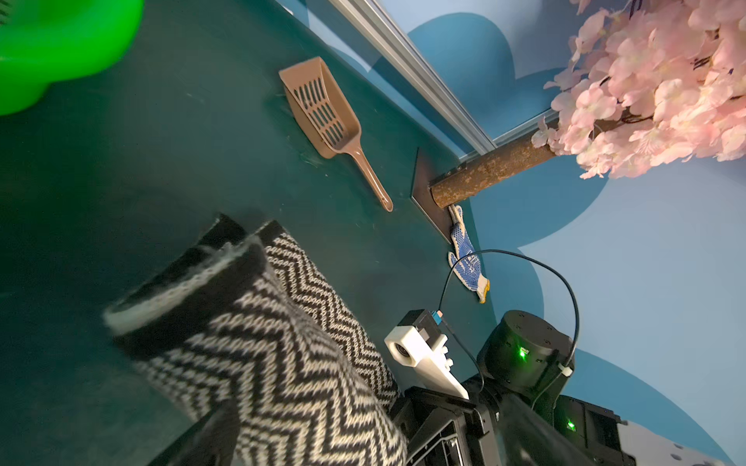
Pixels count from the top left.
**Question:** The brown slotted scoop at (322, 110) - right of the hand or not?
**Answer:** No

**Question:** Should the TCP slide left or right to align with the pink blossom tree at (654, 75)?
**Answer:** Right

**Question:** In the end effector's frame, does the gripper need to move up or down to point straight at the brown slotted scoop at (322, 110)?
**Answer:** Up

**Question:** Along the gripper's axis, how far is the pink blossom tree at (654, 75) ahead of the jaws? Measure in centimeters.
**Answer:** Roughly 25.8 cm

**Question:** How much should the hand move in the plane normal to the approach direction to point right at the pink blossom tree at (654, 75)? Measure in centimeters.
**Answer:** Right by 30.0 cm, then up by 11.3 cm

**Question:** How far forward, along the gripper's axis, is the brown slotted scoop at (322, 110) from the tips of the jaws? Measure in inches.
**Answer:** Roughly 11.0 in

